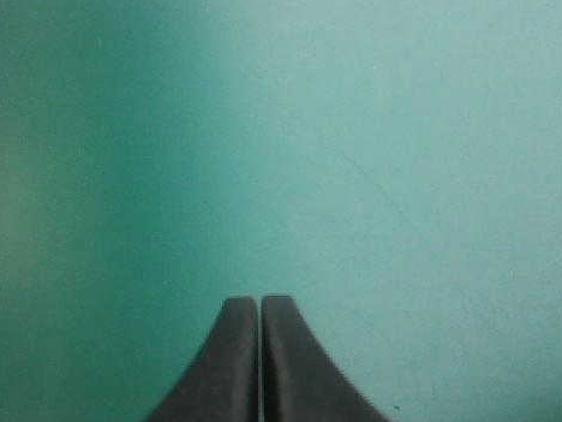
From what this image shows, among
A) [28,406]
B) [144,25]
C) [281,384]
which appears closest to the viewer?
[281,384]

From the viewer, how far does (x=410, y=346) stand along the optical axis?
0.357 m

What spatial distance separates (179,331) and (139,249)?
0.196ft

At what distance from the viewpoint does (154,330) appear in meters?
0.356

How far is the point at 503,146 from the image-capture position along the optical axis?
417mm

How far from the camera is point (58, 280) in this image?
1.204 ft

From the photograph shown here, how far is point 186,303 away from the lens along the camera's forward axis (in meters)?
0.364

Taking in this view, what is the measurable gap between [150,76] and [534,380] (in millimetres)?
323

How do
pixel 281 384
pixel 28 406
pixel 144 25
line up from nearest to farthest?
pixel 281 384
pixel 28 406
pixel 144 25

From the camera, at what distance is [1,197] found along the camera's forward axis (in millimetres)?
390

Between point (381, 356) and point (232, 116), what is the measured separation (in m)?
0.192

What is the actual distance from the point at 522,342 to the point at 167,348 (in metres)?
0.208

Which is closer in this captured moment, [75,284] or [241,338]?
[241,338]

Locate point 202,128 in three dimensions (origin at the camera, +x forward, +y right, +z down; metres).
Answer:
(0.419, -0.056, -0.059)

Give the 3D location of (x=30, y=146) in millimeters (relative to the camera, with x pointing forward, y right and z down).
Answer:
(408, -175, -45)

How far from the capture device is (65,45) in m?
0.450

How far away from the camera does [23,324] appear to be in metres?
0.355

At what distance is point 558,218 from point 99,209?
29.9 centimetres

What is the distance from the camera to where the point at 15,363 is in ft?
1.131

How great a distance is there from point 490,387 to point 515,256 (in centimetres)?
8.4

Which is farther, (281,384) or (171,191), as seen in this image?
(171,191)

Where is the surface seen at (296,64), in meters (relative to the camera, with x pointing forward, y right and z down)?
(0.446, 0.011, -0.111)
